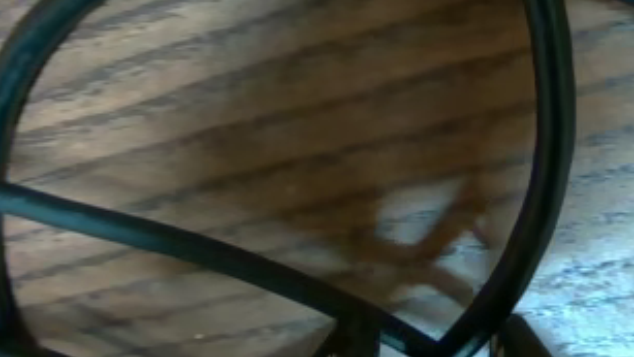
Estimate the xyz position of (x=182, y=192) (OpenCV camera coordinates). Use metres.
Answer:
(-0.020, 0.002, 0.110)

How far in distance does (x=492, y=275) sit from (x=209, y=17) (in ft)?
0.184

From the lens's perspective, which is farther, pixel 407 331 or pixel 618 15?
pixel 407 331

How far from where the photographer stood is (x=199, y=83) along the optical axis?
10.2 cm

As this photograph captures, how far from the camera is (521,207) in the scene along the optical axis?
0.313 feet

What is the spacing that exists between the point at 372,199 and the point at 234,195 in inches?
0.85

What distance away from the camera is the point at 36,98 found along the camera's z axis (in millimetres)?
109

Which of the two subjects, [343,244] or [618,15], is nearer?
[618,15]

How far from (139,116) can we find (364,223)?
0.037m

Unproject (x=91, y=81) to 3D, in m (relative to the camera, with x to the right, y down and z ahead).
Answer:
(-0.033, -0.015, 0.106)

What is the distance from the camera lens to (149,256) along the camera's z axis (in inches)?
4.59

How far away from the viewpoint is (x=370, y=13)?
9.1cm

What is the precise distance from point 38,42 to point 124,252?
36mm

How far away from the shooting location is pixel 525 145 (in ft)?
0.308

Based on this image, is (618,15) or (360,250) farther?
(360,250)

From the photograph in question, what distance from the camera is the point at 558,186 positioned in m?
0.091

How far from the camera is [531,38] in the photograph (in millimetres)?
85

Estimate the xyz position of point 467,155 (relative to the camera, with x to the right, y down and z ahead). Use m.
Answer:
(0.022, -0.003, 0.097)

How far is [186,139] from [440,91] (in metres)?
0.039

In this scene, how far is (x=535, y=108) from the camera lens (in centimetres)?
8.9

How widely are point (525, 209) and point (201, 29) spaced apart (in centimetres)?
5.3
